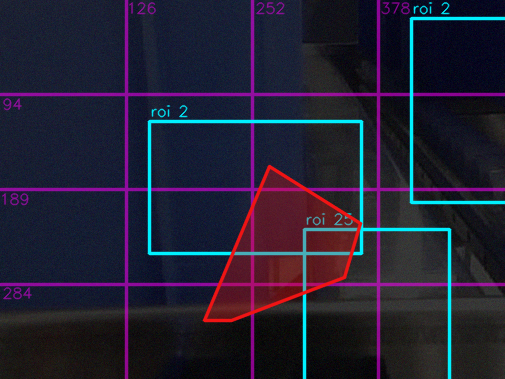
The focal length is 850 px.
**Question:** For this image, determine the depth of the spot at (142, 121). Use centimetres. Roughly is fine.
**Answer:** approximately 23 cm

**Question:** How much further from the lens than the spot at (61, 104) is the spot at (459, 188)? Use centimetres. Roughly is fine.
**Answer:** approximately 26 cm

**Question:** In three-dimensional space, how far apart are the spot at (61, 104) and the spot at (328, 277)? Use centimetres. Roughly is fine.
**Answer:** approximately 9 cm

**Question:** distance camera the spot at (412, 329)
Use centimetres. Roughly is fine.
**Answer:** approximately 22 cm

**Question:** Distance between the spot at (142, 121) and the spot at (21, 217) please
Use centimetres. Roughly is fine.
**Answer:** approximately 4 cm

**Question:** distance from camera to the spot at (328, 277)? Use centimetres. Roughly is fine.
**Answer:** approximately 25 cm

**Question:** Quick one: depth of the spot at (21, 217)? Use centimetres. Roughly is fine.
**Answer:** approximately 23 cm

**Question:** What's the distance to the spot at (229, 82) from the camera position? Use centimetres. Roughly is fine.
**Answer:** approximately 22 cm

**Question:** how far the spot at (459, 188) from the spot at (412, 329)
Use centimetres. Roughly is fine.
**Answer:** approximately 27 cm

